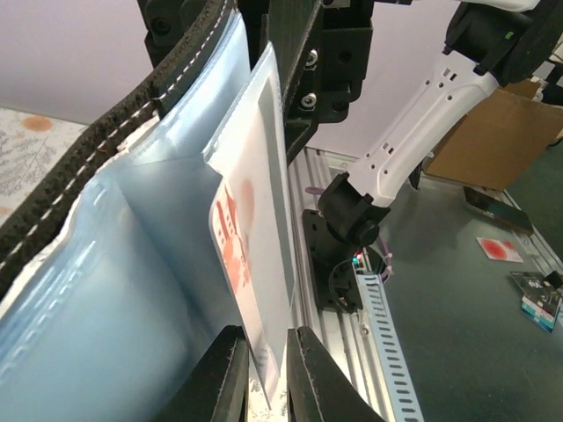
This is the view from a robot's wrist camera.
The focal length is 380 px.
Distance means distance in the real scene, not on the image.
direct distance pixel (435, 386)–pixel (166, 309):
20.8 inches
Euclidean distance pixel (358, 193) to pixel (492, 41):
8.5 inches
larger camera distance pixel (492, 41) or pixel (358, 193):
pixel (358, 193)
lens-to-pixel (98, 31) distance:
25.2 inches
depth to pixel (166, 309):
3.2 inches
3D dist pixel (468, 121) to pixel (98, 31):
29.3 inches
